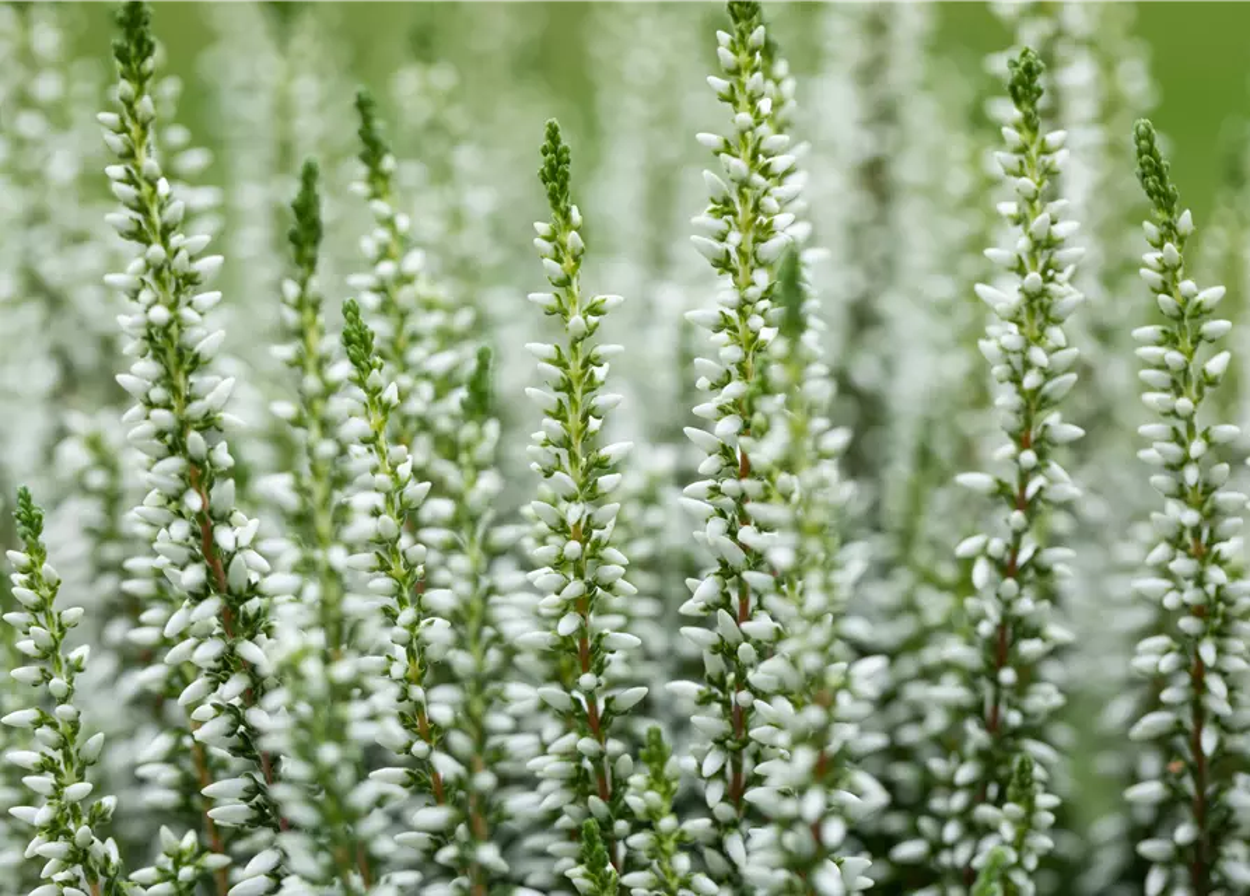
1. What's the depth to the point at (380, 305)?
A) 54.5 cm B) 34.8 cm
B
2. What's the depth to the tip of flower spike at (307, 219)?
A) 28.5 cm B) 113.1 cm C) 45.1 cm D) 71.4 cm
A
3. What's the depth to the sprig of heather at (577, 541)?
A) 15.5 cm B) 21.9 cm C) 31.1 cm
C
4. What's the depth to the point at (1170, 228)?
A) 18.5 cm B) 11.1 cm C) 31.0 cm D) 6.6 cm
C
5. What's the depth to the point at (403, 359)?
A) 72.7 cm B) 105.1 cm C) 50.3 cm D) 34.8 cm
D
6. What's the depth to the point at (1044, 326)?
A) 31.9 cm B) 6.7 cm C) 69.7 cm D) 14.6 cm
A
